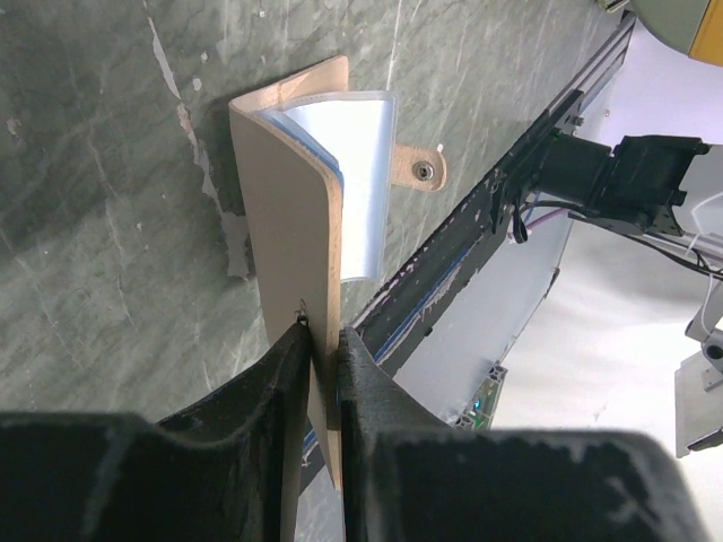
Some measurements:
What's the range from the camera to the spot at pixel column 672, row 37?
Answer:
44.7 cm, roughly.
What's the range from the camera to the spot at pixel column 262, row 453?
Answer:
6.7 cm, roughly.
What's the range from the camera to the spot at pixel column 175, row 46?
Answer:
15.0 cm, roughly.
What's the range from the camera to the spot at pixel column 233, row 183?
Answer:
19.4 cm, roughly.
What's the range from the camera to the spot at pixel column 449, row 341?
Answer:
55.6 cm, roughly.
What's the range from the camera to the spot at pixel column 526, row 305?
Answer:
91.5 cm, roughly.
